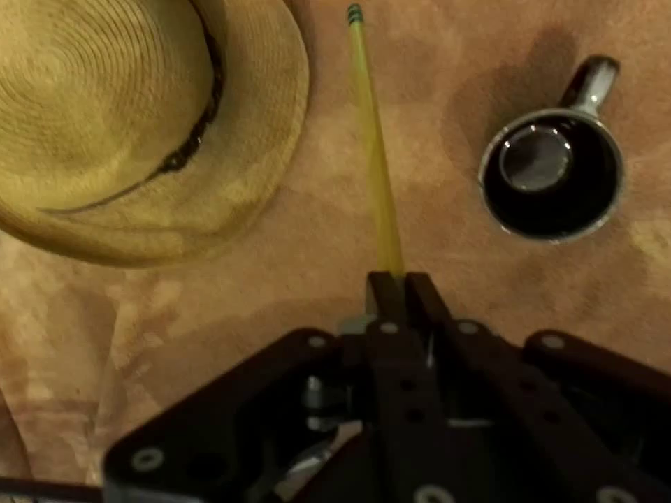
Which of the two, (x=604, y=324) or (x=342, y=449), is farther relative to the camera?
(x=604, y=324)

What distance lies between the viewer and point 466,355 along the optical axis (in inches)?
4.60

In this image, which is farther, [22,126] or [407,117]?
[407,117]

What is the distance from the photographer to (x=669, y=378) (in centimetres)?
11.2

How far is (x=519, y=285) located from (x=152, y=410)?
38.7cm

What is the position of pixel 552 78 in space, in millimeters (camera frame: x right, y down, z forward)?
(144, -116, 354)

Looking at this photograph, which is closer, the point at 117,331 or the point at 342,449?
the point at 342,449

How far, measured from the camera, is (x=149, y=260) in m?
0.45

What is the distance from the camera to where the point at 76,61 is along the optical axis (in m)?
0.31

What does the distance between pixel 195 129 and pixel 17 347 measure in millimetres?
364

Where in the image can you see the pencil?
(374, 147)

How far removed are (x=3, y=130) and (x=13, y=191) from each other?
0.126 feet

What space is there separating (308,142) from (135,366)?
293mm

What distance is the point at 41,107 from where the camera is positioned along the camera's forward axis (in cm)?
31.4

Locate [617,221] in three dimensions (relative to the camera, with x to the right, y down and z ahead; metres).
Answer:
(0.194, -0.020, 0.368)

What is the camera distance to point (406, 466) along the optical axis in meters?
0.07

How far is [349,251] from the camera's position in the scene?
1.392 feet

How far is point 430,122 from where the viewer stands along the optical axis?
1.250 ft
